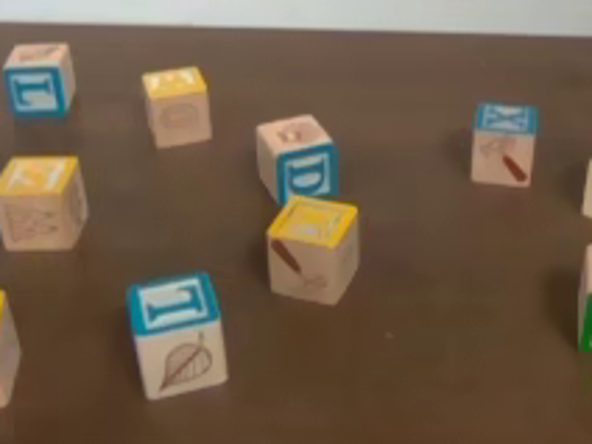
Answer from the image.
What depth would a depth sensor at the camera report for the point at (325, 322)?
37.7 cm.
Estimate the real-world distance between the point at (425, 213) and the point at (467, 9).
22.6 cm.
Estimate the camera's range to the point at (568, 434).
32.1 cm.
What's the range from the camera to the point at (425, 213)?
43.9 cm.
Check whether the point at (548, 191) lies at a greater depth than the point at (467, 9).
No.
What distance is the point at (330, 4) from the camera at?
61.8 cm.
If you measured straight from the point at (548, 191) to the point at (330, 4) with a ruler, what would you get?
23.8 cm.
